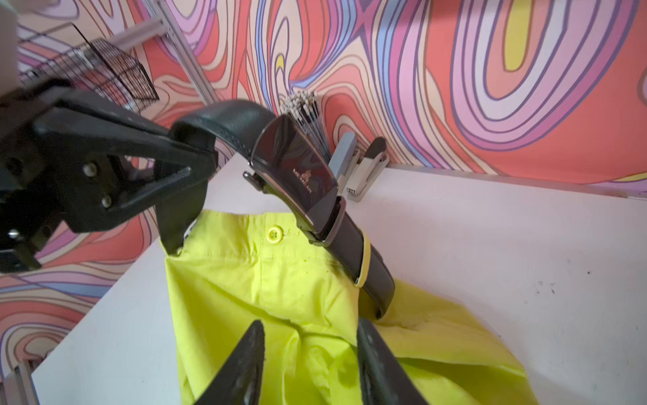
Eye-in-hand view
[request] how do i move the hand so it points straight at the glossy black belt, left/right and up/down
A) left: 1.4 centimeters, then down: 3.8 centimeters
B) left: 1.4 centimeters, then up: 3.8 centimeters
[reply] B)
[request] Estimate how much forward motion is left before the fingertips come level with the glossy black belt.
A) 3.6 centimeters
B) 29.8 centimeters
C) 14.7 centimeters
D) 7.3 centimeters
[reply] D)
